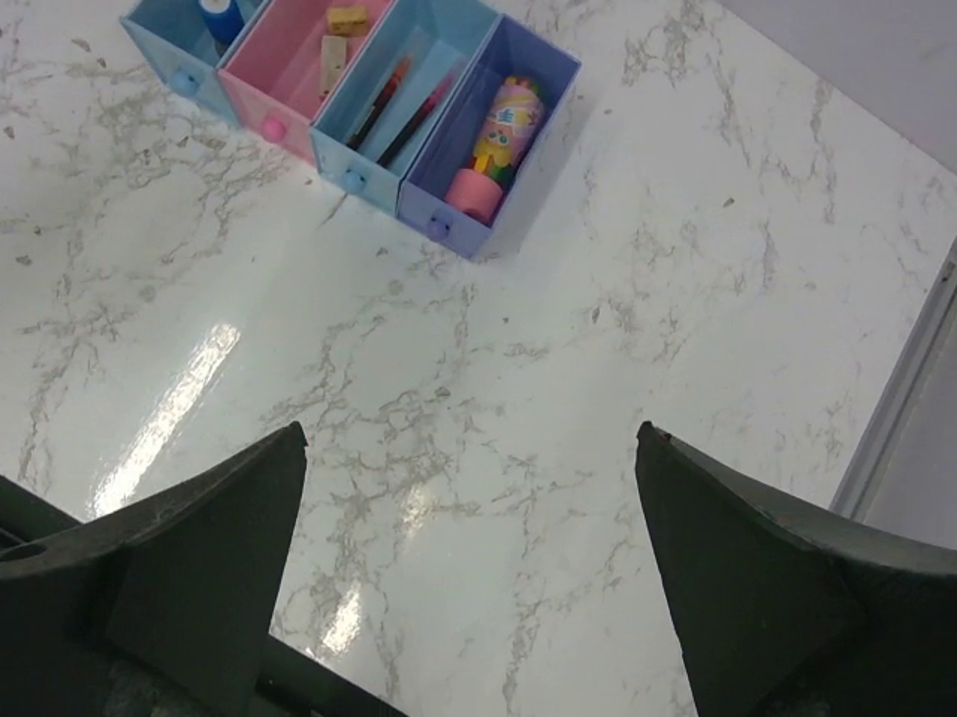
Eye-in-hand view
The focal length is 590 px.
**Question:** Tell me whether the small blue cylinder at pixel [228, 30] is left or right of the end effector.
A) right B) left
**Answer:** B

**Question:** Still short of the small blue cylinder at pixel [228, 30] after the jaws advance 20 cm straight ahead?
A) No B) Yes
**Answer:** B

